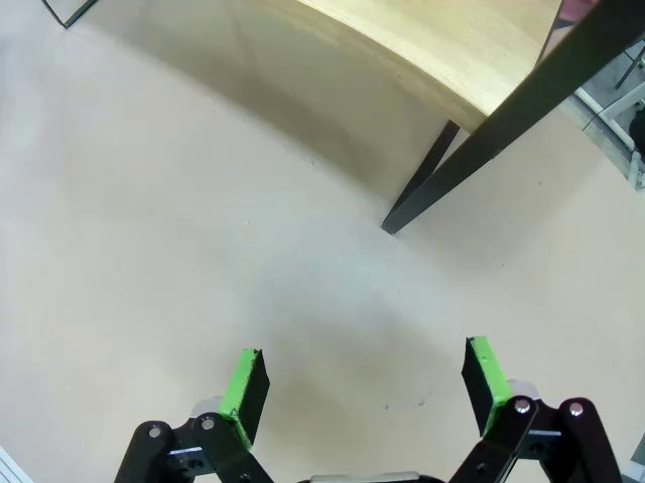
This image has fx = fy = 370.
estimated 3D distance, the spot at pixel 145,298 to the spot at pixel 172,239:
5 centimetres.
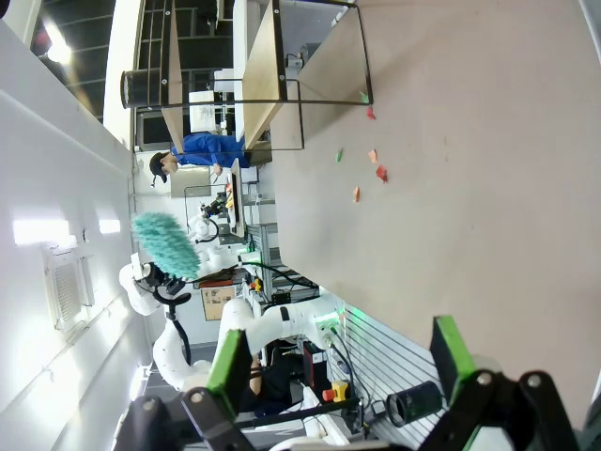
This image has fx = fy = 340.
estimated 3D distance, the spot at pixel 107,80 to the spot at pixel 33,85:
243 centimetres.
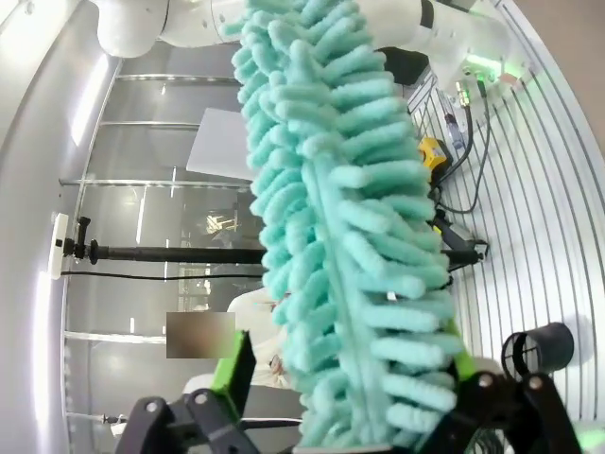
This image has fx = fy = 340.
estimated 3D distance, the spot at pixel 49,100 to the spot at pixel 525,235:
289 centimetres.
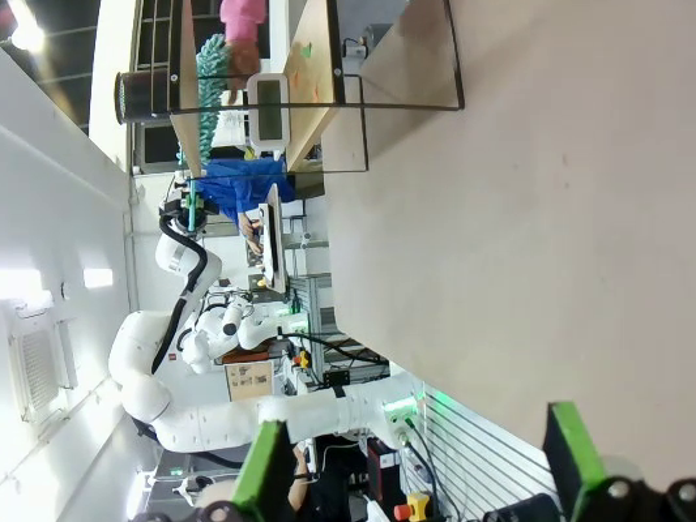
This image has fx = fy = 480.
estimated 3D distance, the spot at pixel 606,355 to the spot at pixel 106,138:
529 centimetres.
